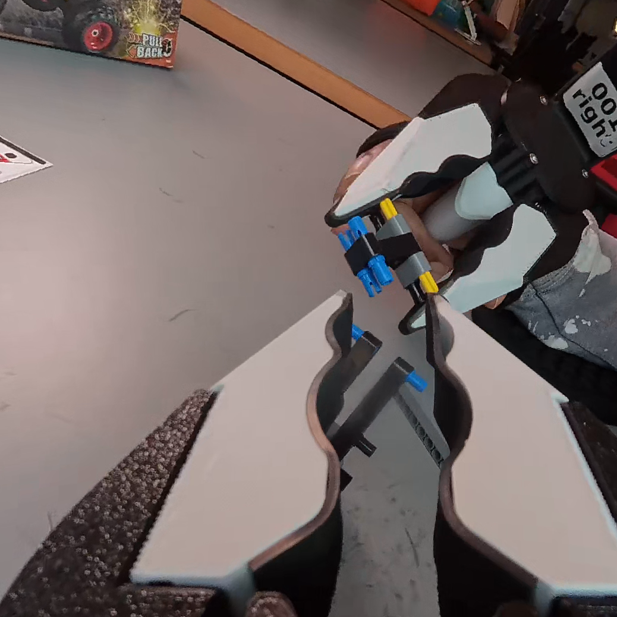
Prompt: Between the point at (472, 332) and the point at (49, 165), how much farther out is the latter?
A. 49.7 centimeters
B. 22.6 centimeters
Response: B

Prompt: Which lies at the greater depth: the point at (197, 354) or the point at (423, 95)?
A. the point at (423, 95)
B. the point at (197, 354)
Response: A

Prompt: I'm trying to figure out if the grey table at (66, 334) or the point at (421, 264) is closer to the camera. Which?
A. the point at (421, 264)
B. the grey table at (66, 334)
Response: A

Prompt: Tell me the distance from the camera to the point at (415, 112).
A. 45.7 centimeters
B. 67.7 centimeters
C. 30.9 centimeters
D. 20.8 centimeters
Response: B

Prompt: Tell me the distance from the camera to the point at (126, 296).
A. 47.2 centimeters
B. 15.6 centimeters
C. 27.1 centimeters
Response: C

